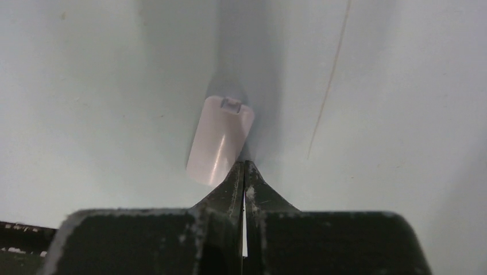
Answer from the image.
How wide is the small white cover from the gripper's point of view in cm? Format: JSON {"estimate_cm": 2.8}
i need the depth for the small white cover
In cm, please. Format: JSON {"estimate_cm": 13.5}
